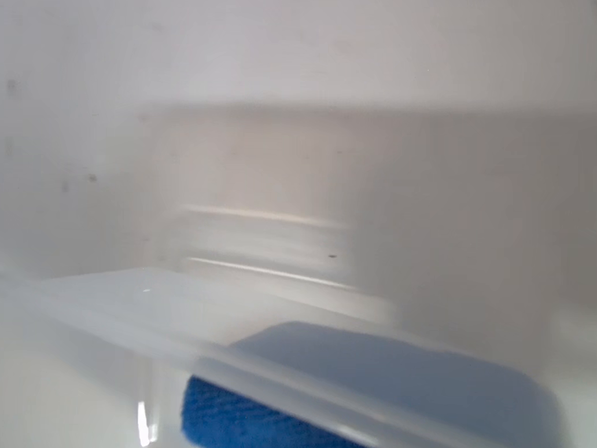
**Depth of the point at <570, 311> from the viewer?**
Close to 12.0 centimeters.

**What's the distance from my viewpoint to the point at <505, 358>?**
Around 13.1 centimeters.

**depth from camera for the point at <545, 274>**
The depth is 12.5 centimeters.

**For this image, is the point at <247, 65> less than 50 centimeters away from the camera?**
yes

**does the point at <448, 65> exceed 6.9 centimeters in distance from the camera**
yes

